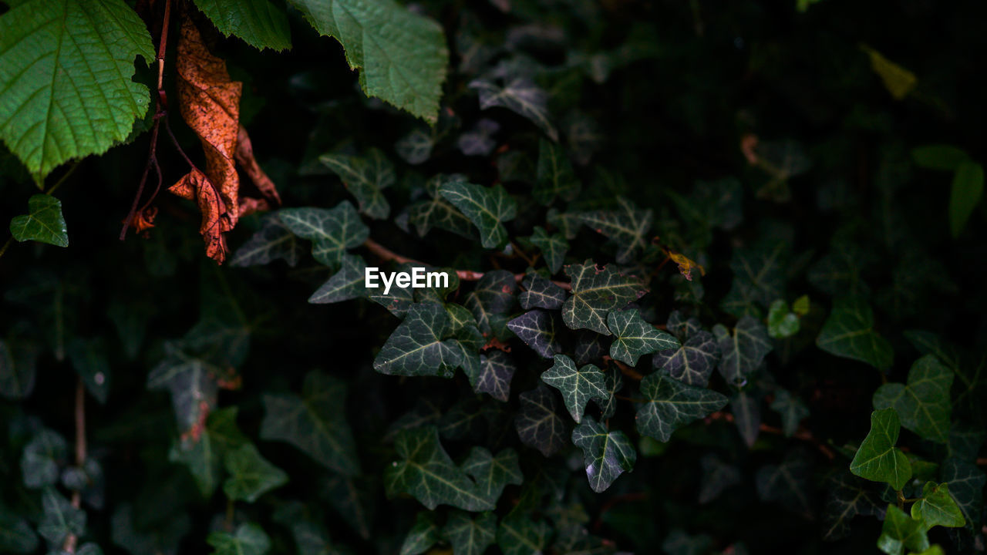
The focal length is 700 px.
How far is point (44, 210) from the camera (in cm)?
33.5
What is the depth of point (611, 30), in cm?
49.4
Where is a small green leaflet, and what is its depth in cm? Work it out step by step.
Position in the image: (432, 473)
Edges: (395, 446), (492, 509)
Apparent size = √((492 − 395)² + (509 − 446)²) = 116 px
True size ≈ 6.0 cm
Depth = focal length × true size / apparent size = 700 × 6.0 / 116 = 36.2 cm
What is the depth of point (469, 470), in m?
0.357
